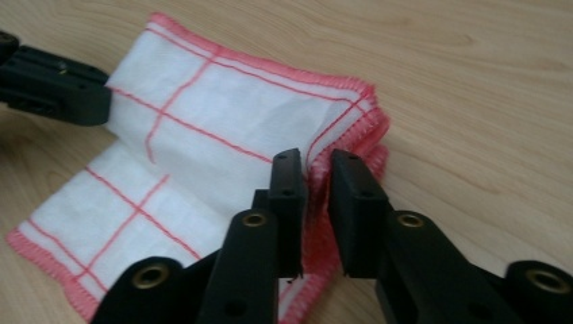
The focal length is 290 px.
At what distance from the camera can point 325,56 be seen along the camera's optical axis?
192 millimetres

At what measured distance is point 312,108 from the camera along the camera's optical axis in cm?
10.6

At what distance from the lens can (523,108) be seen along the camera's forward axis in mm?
151

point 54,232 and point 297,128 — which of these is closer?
point 297,128

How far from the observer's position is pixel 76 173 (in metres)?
0.171

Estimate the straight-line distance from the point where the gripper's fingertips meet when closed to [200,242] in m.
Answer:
0.050

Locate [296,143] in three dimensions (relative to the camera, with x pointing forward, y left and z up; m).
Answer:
(0.105, -0.004, 0.007)

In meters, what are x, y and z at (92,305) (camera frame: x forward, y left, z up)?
(0.119, 0.079, -0.059)

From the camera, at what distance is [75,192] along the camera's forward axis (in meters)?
0.152

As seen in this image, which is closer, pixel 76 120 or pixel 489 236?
pixel 489 236

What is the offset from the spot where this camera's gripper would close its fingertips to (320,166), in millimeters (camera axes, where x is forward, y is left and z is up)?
(-15, -3, 7)

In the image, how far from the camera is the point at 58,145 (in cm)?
18.6

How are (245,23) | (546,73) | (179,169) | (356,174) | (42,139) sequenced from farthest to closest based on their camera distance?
(245,23) > (42,139) > (546,73) > (179,169) > (356,174)

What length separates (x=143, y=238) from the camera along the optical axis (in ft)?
0.411

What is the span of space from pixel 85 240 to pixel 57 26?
237mm

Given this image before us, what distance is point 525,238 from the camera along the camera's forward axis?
0.119 m

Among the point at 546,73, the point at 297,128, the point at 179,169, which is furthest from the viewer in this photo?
the point at 546,73

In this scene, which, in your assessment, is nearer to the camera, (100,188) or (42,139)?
(100,188)

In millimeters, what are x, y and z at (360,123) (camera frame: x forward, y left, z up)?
(101, -26, 14)

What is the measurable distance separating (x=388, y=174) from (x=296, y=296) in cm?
7.5

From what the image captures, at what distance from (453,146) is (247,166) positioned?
0.104 m

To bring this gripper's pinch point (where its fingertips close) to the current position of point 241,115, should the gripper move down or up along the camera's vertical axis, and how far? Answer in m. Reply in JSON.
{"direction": "up", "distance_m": 0.027}

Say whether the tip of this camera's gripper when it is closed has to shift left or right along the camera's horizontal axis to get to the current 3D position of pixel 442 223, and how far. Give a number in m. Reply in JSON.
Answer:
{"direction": "right", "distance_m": 0.059}

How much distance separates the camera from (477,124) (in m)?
0.150

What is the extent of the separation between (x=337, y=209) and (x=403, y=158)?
0.076 m

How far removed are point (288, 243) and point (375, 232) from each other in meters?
0.022
